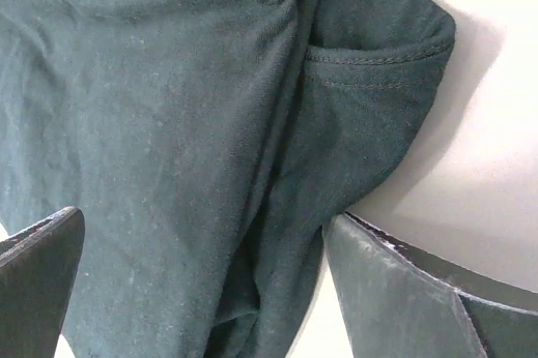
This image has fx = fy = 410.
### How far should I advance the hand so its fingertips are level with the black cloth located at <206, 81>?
37 mm ahead.

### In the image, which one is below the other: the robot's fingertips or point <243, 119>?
The robot's fingertips appear below point <243, 119> in the image.

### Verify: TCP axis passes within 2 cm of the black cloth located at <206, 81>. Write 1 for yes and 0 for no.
0

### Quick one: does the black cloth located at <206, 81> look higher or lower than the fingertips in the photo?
The black cloth located at <206, 81> is higher in the photo.

